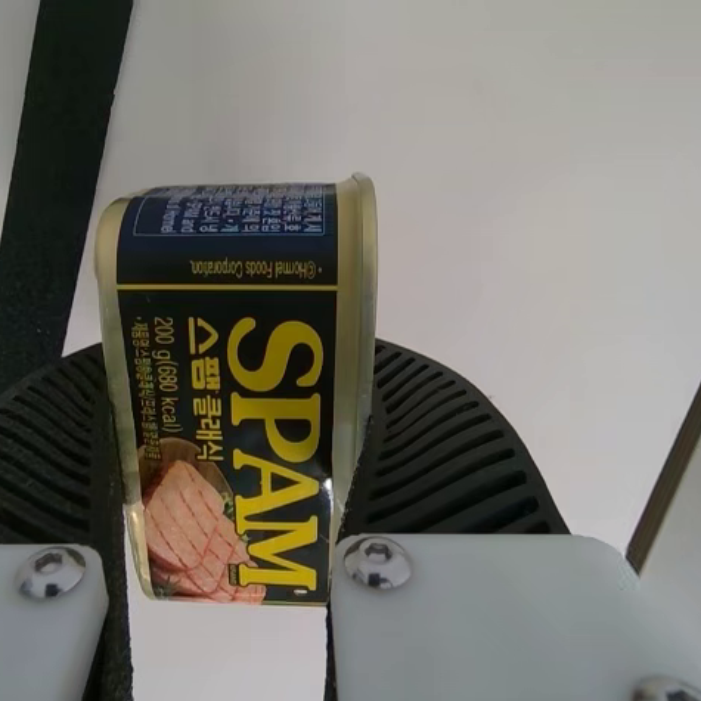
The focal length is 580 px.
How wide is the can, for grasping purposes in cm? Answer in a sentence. To grasp the can, the gripper must open about 4.5 cm.
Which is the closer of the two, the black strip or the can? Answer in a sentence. For the black strip versus the can, closer to the camera is the can.
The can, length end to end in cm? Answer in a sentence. Physically, the can is about 7.9 cm in length.
